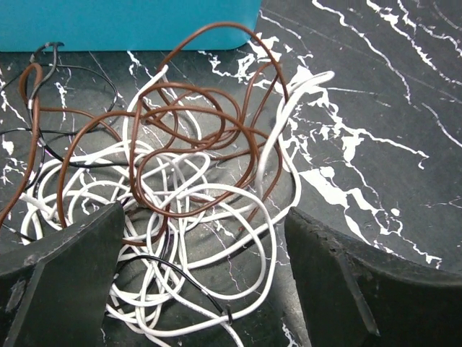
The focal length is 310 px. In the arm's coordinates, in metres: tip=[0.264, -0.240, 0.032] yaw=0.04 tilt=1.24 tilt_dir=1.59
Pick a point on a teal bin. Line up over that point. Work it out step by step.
Teal bin: at (13, 25)
Going straight down, the gripper lands at: (200, 221)
Offset right in the picture ~ -0.109 m
Offset up in the picture ~ 0.107 m
Picture right, in the arm's axes = (cos(yaw), sin(yaw)) = (cos(0.04), sin(0.04)) = (0.999, 0.040)
Picture up, in the arm's axes = (-sin(yaw), cos(yaw)) = (-0.040, 0.999)
Move = offset right * picture right + offset up * picture up = -0.109 * (0.999, 0.040) + 0.107 * (-0.040, 0.999) = (-0.113, 0.103) m
Goal = tip + move = (0.264, -0.240) + (-0.113, 0.103) = (0.151, -0.137) m
Length of the move = sqrt((-0.113)**2 + 0.103**2) = 0.153 m
Lined up before the move (within 0.02 m)? 0.153 >= 0.02, so no
